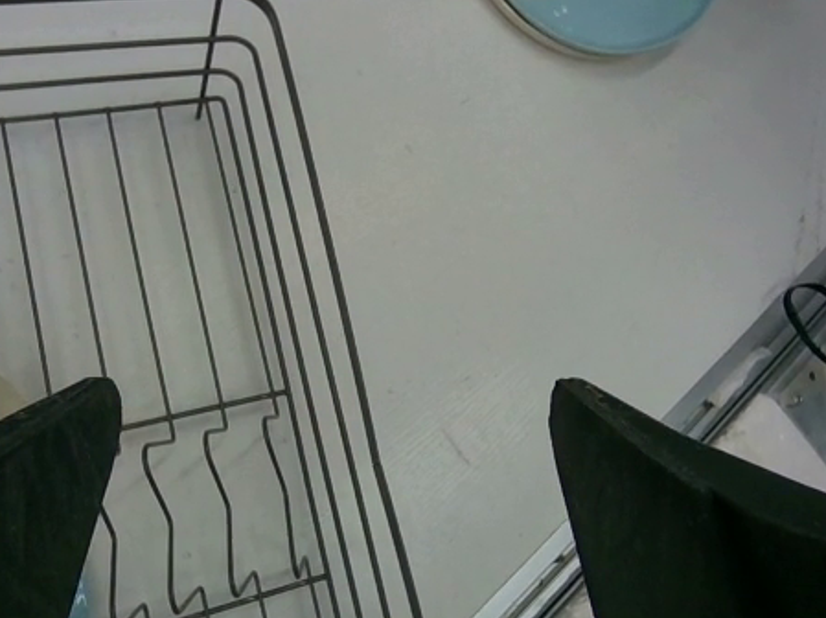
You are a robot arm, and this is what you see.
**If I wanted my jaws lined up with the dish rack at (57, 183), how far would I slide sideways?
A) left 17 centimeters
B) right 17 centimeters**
A) left 17 centimeters

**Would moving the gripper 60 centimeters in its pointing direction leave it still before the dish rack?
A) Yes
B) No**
B) No

